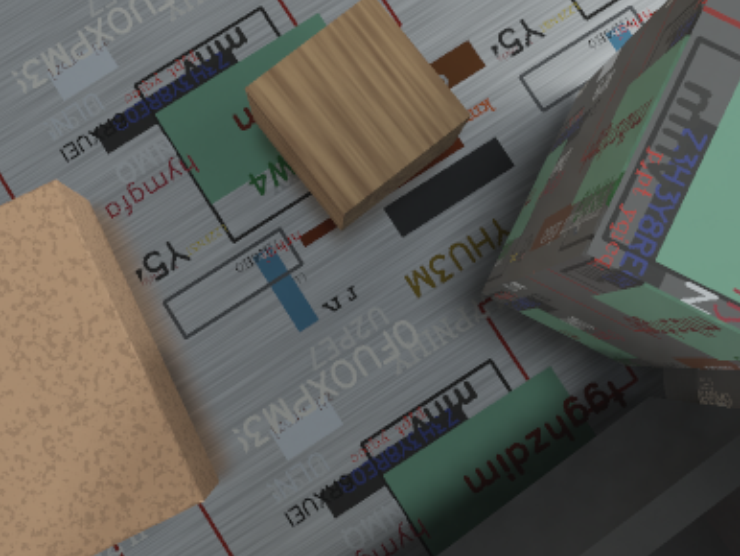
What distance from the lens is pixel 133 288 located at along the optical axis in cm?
44.8

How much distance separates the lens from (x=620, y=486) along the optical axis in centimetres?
36.7

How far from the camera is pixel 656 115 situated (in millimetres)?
281

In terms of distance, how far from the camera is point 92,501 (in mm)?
384

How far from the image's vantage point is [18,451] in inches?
15.14

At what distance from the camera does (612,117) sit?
1.106 feet
